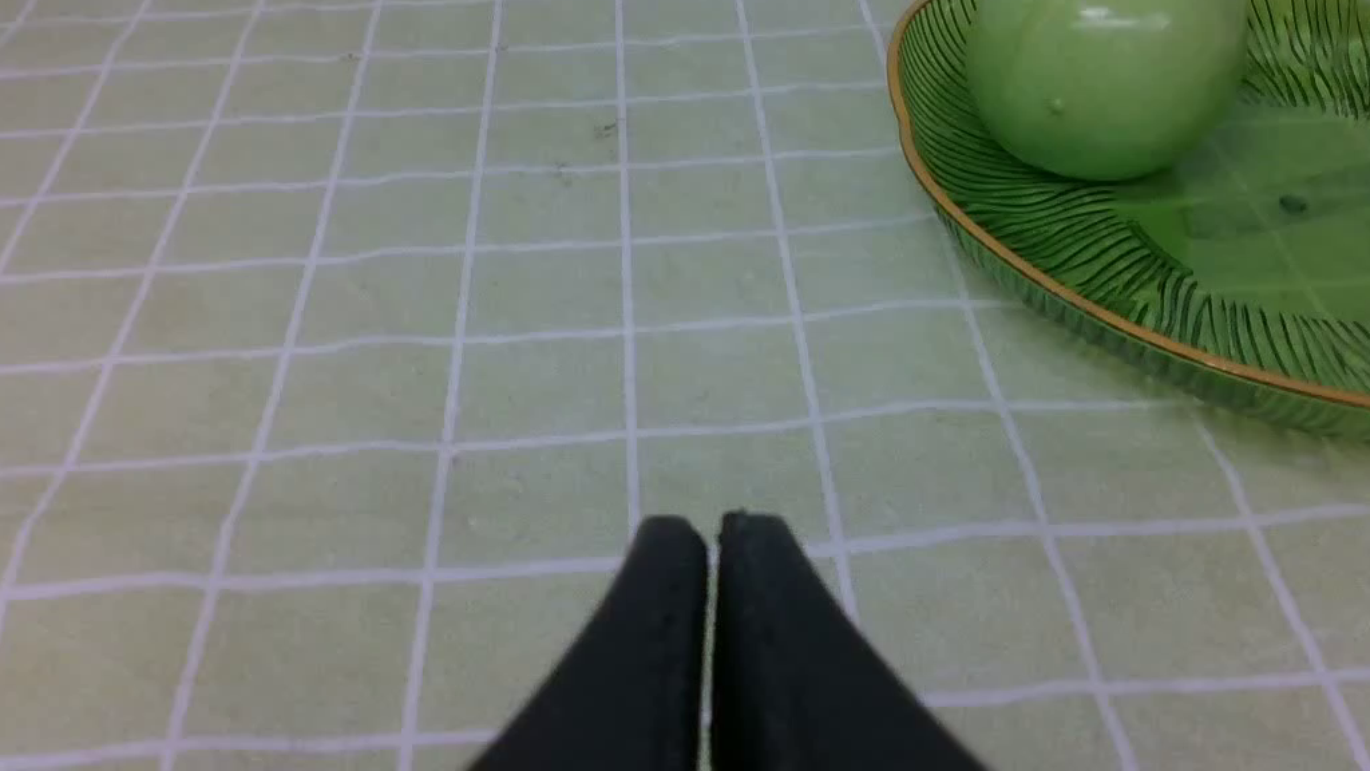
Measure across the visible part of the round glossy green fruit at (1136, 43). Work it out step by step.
Physical span ≈ 7.6 cm
Edges: (970, 38), (1245, 47)
Span in the image = sqrt((1245 - 970)^2 + (47 - 38)^2) = 275 px
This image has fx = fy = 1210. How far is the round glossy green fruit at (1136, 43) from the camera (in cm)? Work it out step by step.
Depth = focal length * physical span / span in the image = 1210 * 7.6 / 275 = 33.4 cm
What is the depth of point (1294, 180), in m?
0.381
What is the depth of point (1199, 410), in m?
0.314
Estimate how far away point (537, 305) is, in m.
0.352
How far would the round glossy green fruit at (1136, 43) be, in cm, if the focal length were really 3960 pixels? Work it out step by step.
Depth = focal length * physical span / span in the image = 3960 * 7.6 / 275 = 109.4 cm
